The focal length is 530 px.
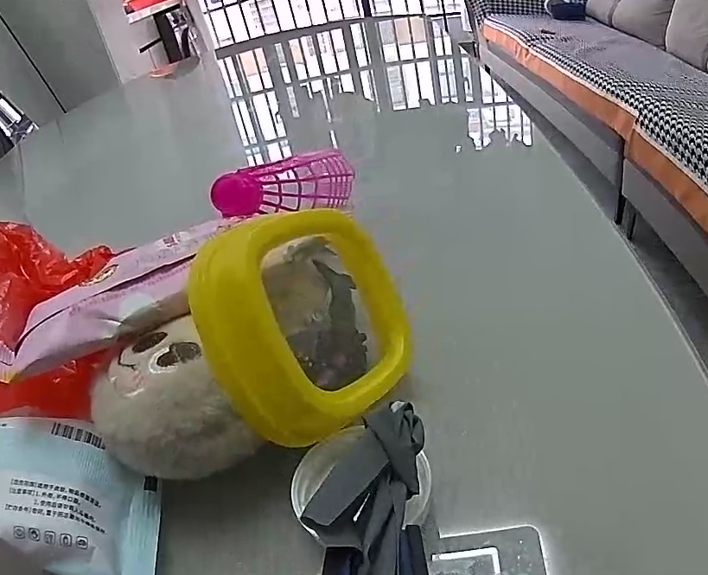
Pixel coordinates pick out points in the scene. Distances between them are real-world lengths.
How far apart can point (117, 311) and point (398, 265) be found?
135mm

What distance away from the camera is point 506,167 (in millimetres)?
319

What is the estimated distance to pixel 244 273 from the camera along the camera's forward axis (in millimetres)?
139

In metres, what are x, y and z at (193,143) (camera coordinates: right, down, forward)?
(-0.154, -0.146, 0.494)

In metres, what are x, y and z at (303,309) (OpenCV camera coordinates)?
(-0.018, 0.007, 0.188)

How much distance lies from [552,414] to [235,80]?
66.5 centimetres

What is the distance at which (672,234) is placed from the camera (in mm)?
1144

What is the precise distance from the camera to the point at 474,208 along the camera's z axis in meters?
0.28

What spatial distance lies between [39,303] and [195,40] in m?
3.51

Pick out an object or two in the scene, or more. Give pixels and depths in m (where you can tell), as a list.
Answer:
- yellow-rimmed jar (300, 327): 0.187 m
- crumpled grey scrap (384, 474): 0.131 m
- small clear lid (313, 478)
- plush toy (175, 413): 0.136 m
- glass table (585, 396)

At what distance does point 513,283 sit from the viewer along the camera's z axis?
0.23 metres

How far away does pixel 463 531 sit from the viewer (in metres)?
0.14

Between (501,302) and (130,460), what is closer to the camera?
(130,460)

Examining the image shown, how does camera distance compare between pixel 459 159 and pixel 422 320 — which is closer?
pixel 422 320

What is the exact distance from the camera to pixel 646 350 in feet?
0.60

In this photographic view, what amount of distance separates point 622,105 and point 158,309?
1395 millimetres

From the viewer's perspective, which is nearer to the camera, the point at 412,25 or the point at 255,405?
the point at 255,405

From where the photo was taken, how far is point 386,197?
31.1 cm
